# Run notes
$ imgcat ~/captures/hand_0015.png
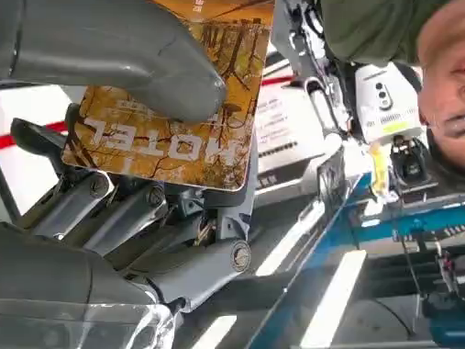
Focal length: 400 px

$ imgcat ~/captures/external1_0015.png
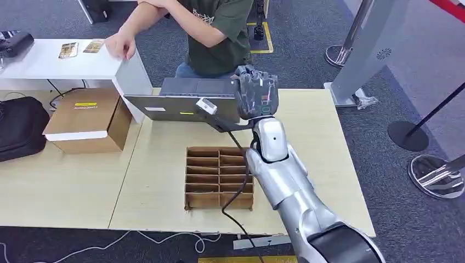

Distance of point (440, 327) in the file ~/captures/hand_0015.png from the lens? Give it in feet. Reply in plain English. It's about 6.2 ft away.
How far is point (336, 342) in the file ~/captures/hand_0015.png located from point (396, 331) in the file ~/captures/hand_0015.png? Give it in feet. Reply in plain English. It comes to 2.5 ft.
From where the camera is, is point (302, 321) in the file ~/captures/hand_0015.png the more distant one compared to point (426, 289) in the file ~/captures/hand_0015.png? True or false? True
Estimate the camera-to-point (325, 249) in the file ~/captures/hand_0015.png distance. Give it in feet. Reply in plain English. Its depth is about 14.0 ft.
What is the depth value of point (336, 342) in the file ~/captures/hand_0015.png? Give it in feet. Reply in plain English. Its depth is about 8.6 ft.
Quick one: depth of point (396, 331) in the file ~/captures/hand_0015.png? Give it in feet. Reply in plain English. The depth is 10.2 ft.
